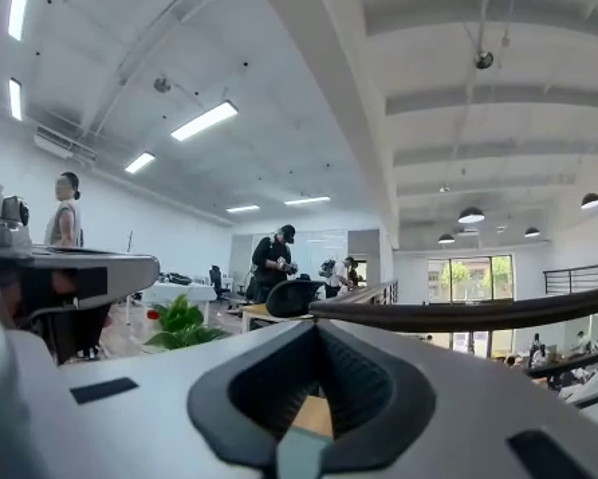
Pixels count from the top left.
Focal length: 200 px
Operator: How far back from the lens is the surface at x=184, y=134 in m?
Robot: around 2.47 m
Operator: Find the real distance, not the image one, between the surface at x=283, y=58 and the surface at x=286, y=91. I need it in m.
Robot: around 0.61 m
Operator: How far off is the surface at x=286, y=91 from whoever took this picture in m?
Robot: around 2.70 m
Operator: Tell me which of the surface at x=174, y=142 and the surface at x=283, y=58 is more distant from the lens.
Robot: the surface at x=174, y=142
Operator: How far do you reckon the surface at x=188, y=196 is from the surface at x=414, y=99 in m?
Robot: around 6.19 m
